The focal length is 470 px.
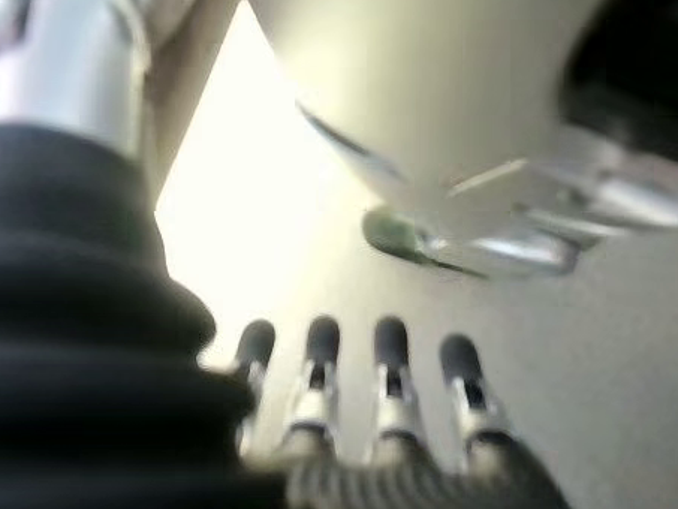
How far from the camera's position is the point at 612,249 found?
1.925ft

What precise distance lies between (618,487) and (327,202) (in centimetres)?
51.1

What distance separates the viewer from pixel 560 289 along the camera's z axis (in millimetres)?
596

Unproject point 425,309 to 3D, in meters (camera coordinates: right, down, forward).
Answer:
(0.114, 0.070, 0.608)

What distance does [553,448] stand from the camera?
23.80 inches

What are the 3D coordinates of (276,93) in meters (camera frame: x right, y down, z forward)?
(-0.080, -0.208, 0.608)

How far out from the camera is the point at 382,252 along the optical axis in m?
0.610

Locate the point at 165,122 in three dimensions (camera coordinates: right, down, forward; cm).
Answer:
(-18.0, -13.9, 49.3)

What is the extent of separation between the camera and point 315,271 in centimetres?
61.4

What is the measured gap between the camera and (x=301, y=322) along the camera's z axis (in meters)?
0.618

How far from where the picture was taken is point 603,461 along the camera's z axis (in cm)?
60.3

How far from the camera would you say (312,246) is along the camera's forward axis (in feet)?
2.009

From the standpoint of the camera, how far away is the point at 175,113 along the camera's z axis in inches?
19.57
